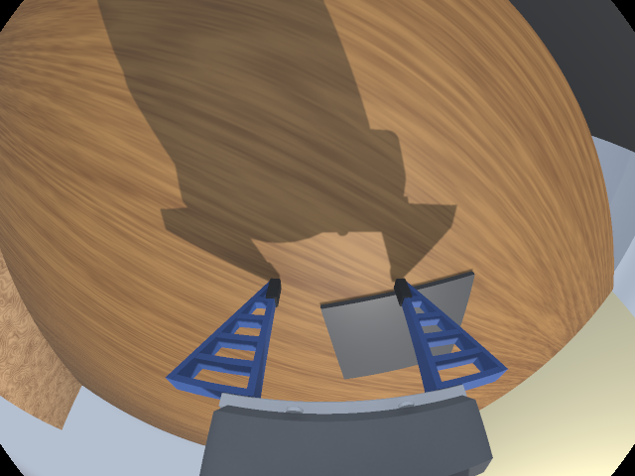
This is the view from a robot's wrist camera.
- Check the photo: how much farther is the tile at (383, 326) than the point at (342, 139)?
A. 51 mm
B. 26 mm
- A. 51 mm
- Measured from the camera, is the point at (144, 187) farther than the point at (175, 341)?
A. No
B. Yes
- A. No
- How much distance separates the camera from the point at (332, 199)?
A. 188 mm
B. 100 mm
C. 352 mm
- B. 100 mm
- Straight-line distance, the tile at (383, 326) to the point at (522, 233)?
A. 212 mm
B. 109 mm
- B. 109 mm
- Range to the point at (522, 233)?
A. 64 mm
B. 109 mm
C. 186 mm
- B. 109 mm
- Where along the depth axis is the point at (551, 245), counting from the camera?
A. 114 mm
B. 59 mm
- A. 114 mm
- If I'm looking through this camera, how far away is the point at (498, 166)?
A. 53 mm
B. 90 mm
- B. 90 mm
